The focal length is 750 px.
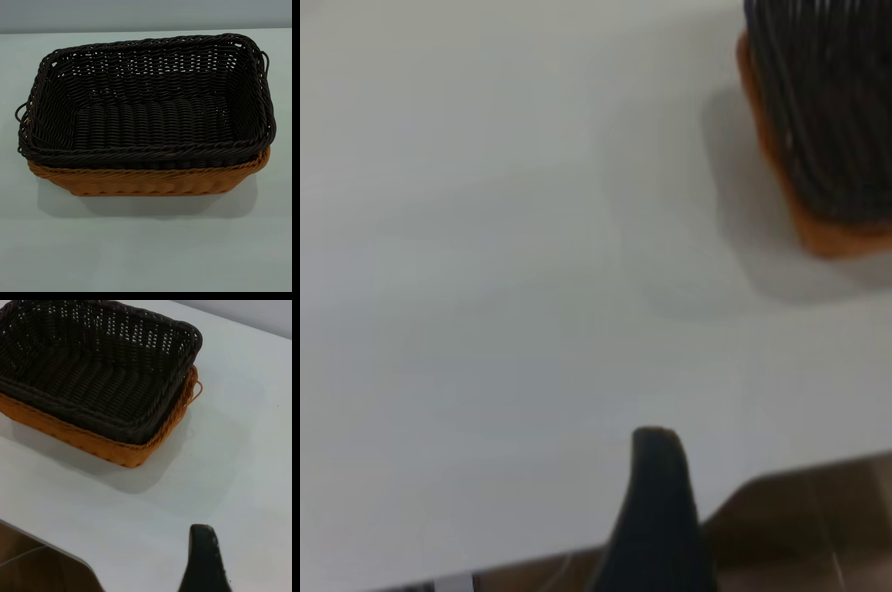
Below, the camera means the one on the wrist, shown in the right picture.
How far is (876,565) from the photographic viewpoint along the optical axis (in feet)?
4.265

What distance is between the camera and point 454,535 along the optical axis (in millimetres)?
500

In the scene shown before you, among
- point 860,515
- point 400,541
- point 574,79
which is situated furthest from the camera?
point 860,515

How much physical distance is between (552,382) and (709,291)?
137 millimetres

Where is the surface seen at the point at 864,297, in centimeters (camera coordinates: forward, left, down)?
(57.3, -19.9, 0.1)

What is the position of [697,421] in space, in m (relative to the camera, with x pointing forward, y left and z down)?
(0.533, -0.071, 0.088)

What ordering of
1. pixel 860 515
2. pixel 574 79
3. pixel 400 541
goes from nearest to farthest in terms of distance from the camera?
pixel 400 541 < pixel 574 79 < pixel 860 515

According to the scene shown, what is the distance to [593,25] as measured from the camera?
0.680 m

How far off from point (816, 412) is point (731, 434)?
0.062 m

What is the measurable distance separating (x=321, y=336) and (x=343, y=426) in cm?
7.4

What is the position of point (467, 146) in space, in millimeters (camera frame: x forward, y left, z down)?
(628, 107, -125)

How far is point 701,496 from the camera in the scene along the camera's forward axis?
51.2 centimetres

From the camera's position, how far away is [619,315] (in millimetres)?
566

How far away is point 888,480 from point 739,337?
937 millimetres

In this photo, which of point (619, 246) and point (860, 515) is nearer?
point (619, 246)

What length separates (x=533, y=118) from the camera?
639mm

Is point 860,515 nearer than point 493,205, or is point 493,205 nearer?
point 493,205

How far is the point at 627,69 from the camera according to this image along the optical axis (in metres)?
0.660

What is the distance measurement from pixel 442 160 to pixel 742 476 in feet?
1.122

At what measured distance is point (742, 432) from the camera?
53.0 centimetres

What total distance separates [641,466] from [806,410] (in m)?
0.451

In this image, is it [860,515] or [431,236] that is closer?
[431,236]

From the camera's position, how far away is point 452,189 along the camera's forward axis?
61.1 cm
